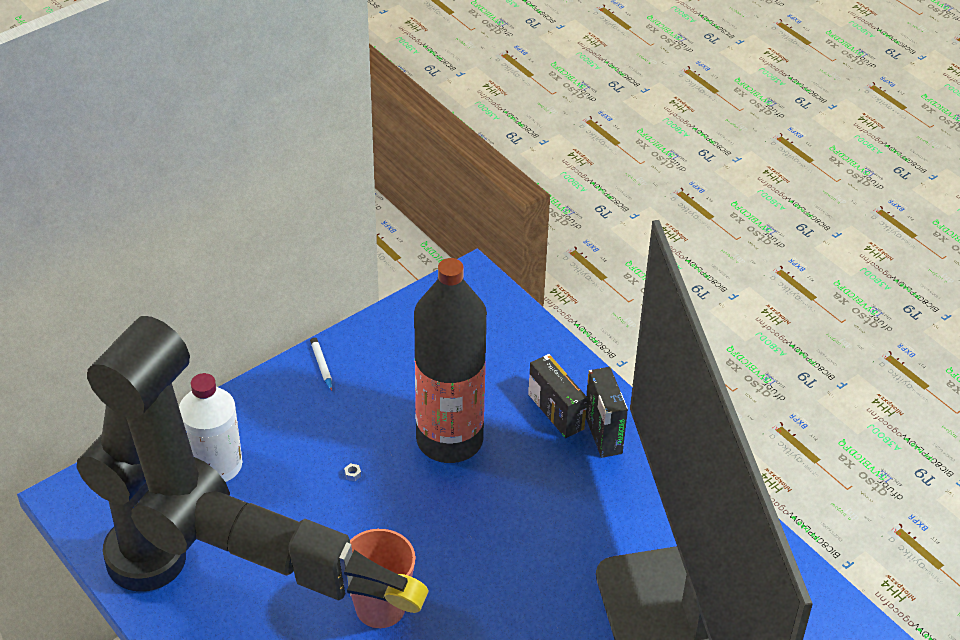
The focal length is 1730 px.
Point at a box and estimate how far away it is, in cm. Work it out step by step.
Position in the image: (606, 412)
Edge pixels: (607, 367), (607, 456)
Apparent size = 456 - 367 = 89 px
Physical size ~ 11.5 cm
Distance = focal length * physical size / apparent size = 1730 * 11.5 / 89 = 223.5 cm
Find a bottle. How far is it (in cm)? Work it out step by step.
Position in the image: (450, 367)
Edge pixels: (415, 360), (485, 360)
Apparent size = 485 - 415 = 70 px
Physical size ~ 8.5 cm
Distance = focal length * physical size / apparent size = 1730 * 8.5 / 70 = 210.1 cm
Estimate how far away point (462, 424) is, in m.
2.173
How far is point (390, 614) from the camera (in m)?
2.026
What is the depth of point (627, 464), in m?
2.227
